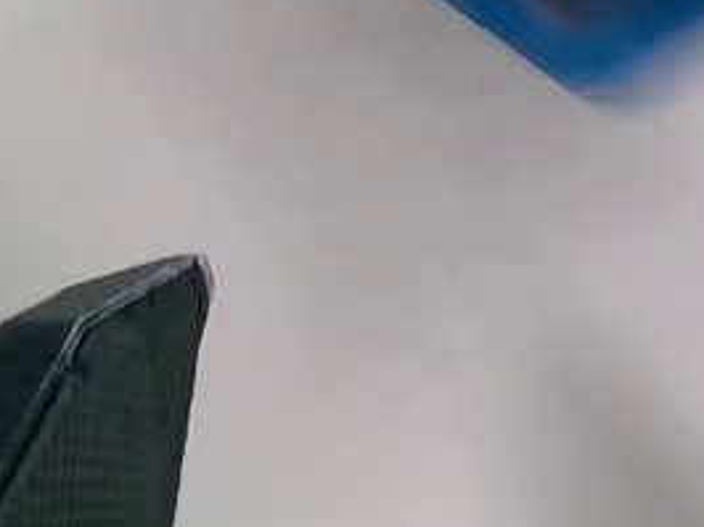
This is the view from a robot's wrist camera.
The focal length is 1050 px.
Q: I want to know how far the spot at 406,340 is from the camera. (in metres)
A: 0.235 metres.
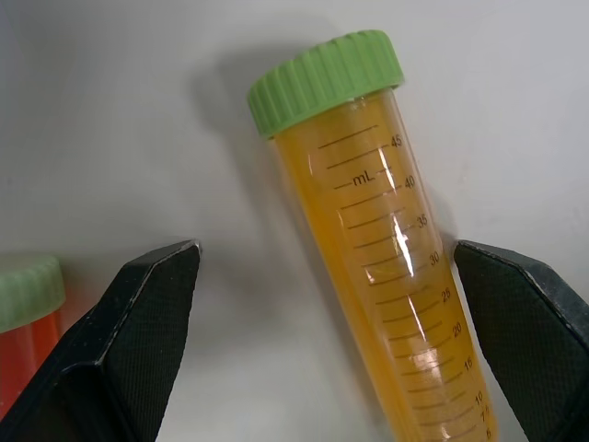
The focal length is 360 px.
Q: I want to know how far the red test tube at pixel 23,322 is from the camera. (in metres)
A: 0.087 metres.
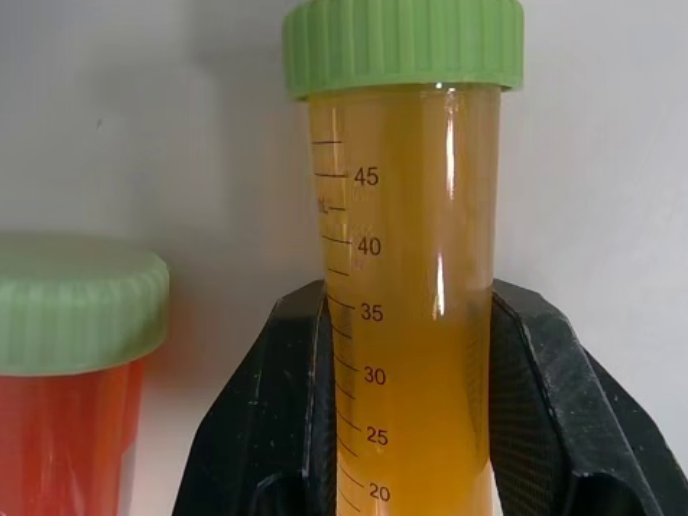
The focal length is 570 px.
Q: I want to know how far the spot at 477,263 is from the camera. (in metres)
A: 0.081 metres.
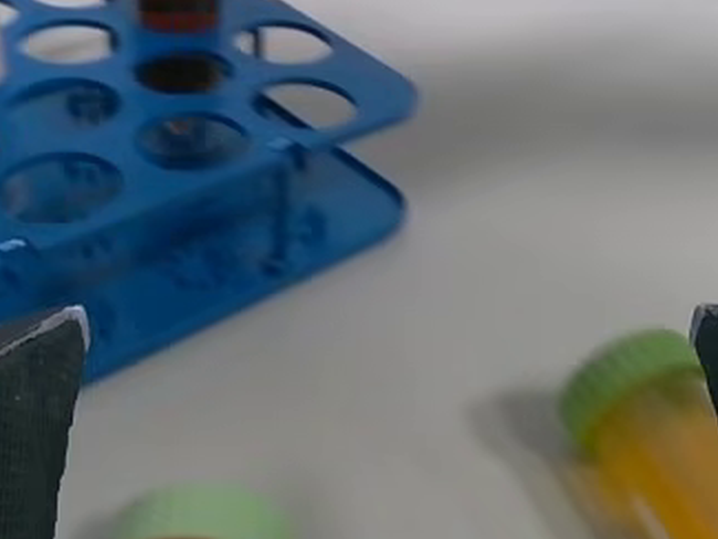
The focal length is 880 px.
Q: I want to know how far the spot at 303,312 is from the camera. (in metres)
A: 0.226 metres.
